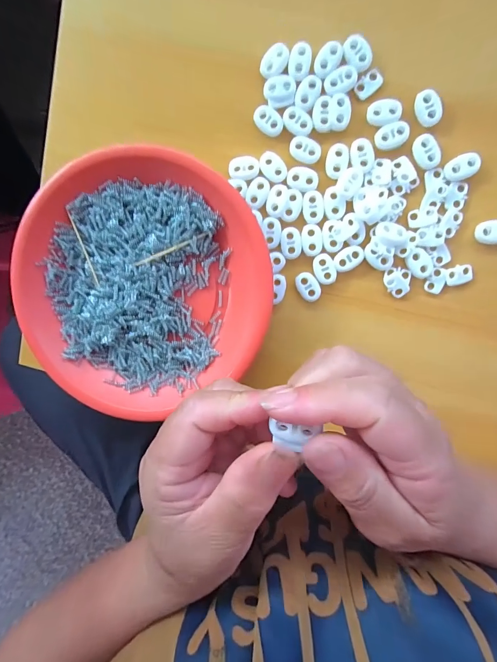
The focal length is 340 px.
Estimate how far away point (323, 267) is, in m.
0.25
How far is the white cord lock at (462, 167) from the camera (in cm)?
23.2
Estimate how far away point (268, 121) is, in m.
0.24
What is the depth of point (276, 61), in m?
0.23
